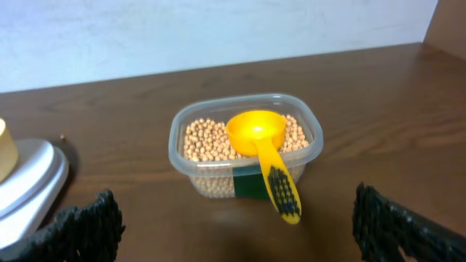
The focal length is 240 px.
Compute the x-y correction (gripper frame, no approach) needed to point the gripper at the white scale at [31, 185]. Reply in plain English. You'd move 22.5 cm to the left and 9.6 cm down.
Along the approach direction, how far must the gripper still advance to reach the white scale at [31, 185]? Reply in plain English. 14.0 cm in the pointing direction.
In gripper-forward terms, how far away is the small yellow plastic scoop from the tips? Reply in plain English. Around 18.2 cm forward.
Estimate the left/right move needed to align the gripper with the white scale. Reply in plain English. Something like 22.5 cm to the left.
